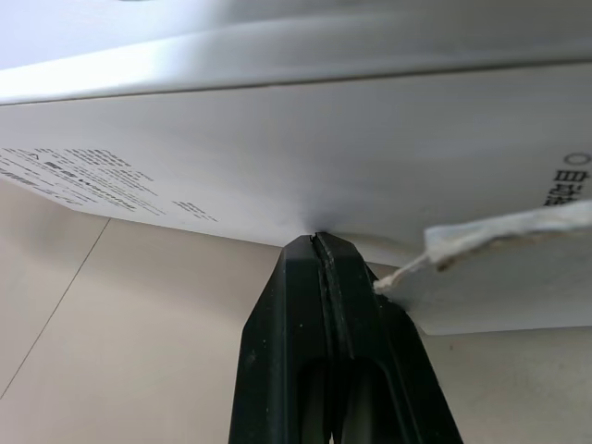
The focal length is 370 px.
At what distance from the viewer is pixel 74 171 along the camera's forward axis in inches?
4.61

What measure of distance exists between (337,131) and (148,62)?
37mm

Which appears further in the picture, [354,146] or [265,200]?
[265,200]

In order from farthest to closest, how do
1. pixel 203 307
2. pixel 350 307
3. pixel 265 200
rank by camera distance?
pixel 203 307 > pixel 265 200 > pixel 350 307

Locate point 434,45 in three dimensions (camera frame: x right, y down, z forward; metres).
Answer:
(0.018, -0.023, 0.048)

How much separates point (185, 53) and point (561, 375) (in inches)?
4.27

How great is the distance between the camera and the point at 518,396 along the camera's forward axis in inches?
3.35

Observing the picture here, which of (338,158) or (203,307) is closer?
(338,158)

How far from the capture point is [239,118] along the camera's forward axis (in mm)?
66

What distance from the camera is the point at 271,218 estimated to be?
0.100 m

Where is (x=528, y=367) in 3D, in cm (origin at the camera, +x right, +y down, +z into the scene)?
(5.6, 3.6, 8.7)

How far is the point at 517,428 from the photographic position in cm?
8.3

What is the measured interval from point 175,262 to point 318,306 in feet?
0.340

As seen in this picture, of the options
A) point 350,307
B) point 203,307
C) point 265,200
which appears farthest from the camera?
point 203,307

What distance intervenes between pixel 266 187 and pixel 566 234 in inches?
2.33

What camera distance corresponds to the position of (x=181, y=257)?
151 mm

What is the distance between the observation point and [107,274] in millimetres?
171

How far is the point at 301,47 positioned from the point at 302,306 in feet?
0.140

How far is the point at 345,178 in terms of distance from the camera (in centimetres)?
7.0

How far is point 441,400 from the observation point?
0.055m

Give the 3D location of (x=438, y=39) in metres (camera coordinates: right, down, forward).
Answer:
(0.019, -0.024, 0.048)

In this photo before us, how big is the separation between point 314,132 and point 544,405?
0.083 metres

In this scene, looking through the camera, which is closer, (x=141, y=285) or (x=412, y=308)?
(x=412, y=308)
